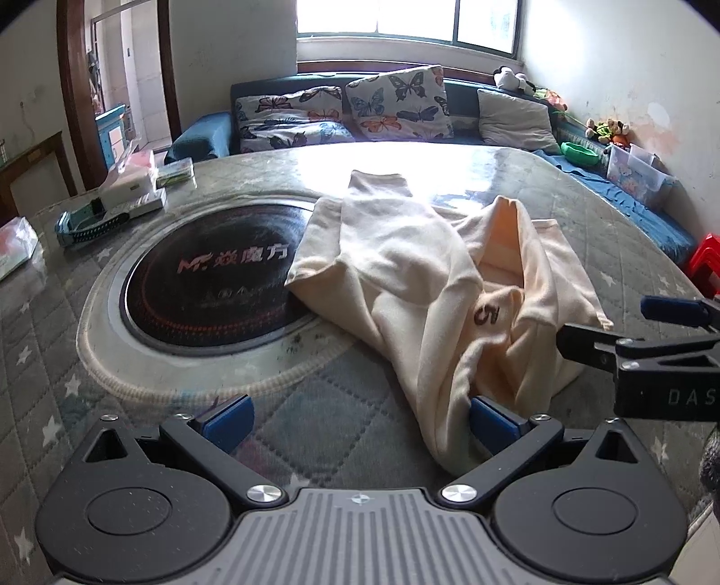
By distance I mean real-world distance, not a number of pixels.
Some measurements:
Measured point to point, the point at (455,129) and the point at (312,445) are 224 cm apart.
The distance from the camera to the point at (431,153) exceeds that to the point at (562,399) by 35 cm.
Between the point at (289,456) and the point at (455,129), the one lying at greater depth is the point at (455,129).
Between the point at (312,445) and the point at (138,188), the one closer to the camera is the point at (312,445).
